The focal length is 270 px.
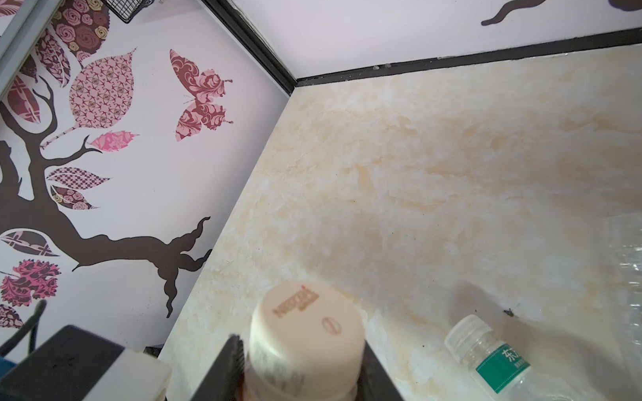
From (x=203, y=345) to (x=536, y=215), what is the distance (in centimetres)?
55.3

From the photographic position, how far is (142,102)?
50.8 cm

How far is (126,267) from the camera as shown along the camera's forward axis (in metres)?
0.549

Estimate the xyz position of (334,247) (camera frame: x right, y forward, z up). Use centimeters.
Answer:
(1.9, 41.6, -6.8)

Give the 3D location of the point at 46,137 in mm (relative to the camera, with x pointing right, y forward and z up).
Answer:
(-482, 417, 103)

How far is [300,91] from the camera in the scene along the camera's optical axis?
2.159ft

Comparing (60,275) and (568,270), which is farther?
(60,275)

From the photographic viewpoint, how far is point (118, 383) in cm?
8.5

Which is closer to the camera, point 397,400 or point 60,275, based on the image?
point 397,400

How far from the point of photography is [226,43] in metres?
0.599

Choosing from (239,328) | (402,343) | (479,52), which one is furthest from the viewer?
(239,328)

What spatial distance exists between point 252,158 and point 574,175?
61.4cm

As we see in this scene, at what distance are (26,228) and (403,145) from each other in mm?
662

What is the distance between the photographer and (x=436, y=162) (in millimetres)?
377

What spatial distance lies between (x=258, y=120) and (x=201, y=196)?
0.241 meters

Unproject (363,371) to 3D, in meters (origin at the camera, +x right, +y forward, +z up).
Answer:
(0.011, 0.076, -0.045)

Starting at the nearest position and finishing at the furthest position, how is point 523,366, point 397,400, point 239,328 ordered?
point 397,400 → point 523,366 → point 239,328

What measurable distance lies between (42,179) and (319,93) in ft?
1.833

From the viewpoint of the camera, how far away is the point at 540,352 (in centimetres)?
25.2

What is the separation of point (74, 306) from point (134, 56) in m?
0.489

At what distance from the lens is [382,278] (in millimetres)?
355

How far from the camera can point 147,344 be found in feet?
2.027

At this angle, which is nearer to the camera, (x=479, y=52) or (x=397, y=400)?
(x=397, y=400)
